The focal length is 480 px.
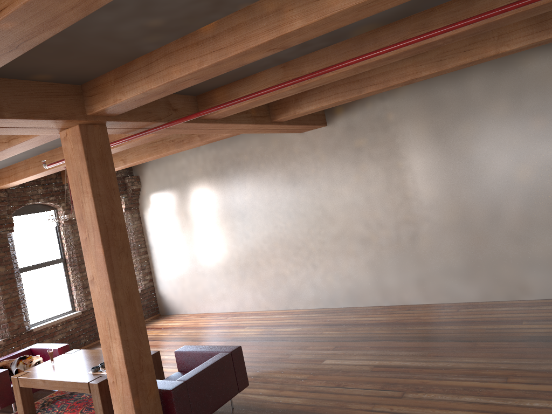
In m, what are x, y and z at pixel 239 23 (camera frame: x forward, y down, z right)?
(3.15, -1.07, -0.24)

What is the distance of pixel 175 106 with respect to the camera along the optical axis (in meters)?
5.00

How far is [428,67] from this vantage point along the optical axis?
17.6 ft

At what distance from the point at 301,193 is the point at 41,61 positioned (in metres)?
5.57

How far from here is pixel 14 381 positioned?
597cm

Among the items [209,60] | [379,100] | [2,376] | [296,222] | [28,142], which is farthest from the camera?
[296,222]

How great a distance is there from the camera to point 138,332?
14.0 ft

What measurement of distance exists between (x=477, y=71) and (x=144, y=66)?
4958 mm

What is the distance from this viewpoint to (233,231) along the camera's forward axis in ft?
30.5

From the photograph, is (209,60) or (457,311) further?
(457,311)

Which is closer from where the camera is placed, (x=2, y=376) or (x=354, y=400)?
(x=354, y=400)

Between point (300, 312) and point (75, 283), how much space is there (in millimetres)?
4332

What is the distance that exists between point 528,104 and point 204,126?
4.33 meters

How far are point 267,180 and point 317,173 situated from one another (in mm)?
1043

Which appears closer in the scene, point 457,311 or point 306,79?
point 306,79

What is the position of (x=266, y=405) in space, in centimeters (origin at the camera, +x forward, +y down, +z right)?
(499, 231, -10)

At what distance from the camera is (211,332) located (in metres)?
8.26

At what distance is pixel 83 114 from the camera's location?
4.04m

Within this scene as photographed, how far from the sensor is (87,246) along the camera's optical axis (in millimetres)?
4224

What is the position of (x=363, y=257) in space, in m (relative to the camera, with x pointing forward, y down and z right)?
(7.90, 1.20, 1.44)

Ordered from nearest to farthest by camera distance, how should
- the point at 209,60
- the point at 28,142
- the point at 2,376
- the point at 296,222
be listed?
the point at 209,60 < the point at 28,142 < the point at 2,376 < the point at 296,222

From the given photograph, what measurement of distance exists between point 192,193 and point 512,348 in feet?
21.2

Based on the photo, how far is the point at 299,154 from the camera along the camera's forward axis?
8.35 m
